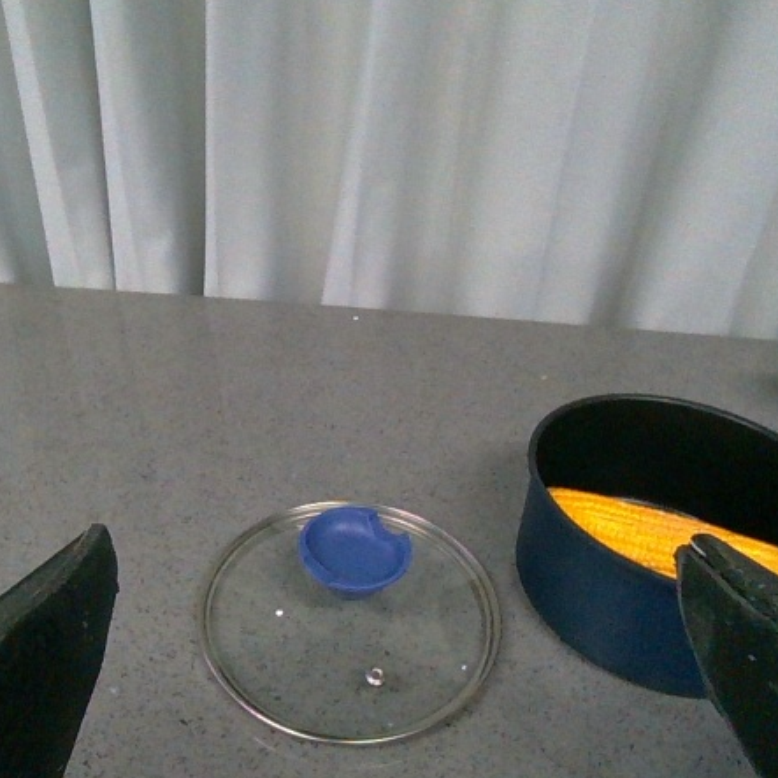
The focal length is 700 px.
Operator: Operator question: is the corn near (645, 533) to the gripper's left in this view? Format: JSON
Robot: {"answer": false}
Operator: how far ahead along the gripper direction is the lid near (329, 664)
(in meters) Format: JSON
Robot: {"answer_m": 0.175}
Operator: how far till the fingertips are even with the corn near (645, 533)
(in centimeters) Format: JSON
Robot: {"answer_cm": 23.7}
